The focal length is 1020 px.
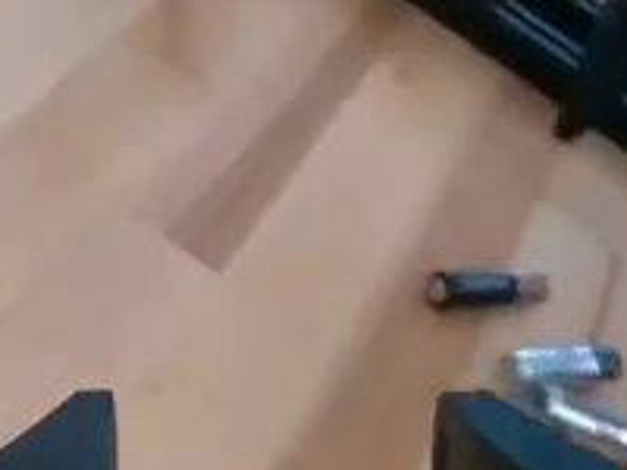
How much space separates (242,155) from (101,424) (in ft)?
0.94

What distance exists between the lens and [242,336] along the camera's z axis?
0.33 meters

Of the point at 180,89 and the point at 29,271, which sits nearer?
the point at 29,271

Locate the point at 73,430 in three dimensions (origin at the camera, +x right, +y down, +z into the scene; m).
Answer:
(-0.022, 0.018, 0.092)

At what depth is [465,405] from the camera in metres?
0.10

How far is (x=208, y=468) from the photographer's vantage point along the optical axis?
292 mm

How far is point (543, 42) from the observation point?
1.595ft

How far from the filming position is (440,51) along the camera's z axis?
48.0 cm

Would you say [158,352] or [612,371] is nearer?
[158,352]

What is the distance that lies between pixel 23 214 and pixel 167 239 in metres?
0.05

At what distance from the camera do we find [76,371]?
0.29m

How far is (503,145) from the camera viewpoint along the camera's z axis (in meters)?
0.46

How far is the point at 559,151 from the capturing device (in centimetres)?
47.4

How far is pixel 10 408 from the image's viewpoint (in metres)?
0.27

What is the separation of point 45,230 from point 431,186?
6.59 inches

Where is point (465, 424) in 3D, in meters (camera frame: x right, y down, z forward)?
(0.014, 0.018, 0.096)

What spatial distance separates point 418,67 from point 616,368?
159mm

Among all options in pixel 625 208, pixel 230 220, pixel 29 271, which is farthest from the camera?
pixel 625 208

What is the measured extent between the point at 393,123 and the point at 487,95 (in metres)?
0.07

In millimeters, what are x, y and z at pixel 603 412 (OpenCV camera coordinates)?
(104, 65, 385)

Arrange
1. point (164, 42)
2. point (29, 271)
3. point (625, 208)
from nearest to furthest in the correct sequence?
point (29, 271) → point (164, 42) → point (625, 208)

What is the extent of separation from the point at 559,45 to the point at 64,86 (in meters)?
0.24

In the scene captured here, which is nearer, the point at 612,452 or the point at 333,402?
the point at 333,402
